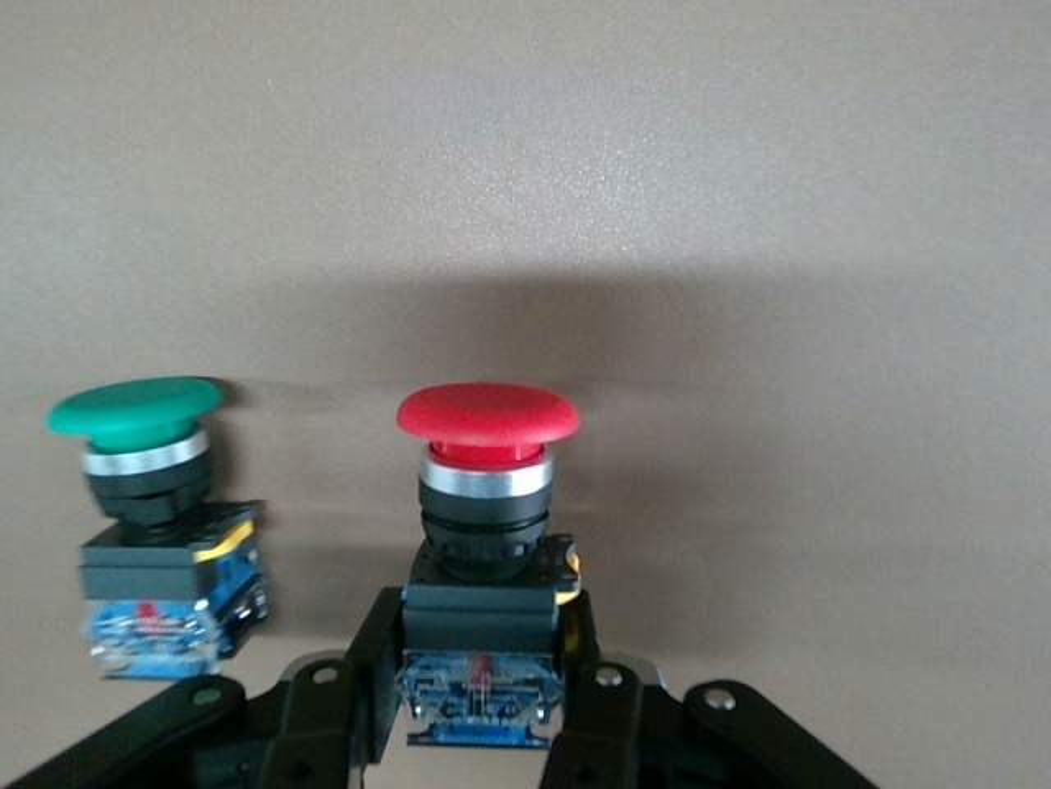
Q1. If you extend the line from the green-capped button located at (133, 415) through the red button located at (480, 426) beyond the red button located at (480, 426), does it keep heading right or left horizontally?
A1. right

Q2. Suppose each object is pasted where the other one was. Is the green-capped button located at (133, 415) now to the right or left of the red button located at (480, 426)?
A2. right

